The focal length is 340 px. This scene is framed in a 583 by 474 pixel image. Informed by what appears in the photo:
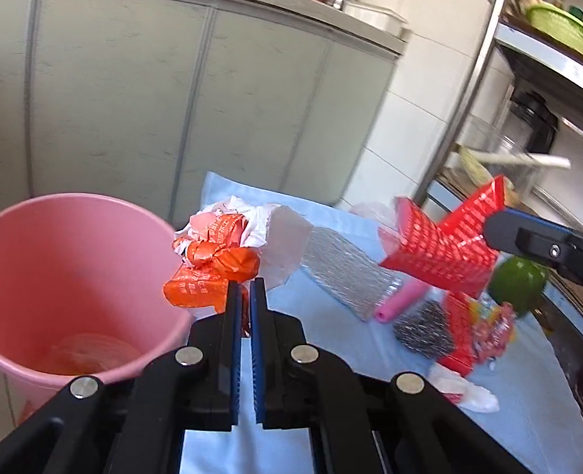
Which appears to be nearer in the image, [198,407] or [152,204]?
[198,407]

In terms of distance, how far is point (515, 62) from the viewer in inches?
24.71

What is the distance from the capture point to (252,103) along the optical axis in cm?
86.7

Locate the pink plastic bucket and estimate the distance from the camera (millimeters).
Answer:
[30,272], 292 millimeters

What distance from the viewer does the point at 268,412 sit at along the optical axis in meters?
0.07

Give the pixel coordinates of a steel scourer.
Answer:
(425,327)

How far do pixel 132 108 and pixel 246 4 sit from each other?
37.0 cm

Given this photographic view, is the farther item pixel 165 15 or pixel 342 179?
pixel 342 179

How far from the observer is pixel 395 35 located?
1.01 metres

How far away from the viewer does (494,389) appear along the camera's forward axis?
0.31m

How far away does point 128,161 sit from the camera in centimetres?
74.9

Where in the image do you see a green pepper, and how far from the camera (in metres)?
[518,283], 0.407 metres

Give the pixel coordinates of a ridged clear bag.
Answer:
(345,272)

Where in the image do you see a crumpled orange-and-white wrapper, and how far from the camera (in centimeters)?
[214, 266], 13.2 centimeters

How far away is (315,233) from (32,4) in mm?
655

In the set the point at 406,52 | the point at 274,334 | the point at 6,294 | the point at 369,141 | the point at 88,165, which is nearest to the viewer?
the point at 274,334

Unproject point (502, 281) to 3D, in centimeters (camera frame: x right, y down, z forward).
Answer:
(31.7, 7.2, 43.3)

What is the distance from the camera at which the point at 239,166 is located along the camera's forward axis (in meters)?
0.99

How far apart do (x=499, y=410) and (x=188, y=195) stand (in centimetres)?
90.5

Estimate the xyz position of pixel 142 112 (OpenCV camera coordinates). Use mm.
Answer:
(-342, -287, 692)

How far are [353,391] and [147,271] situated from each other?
0.32 m

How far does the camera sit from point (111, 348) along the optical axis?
0.40m
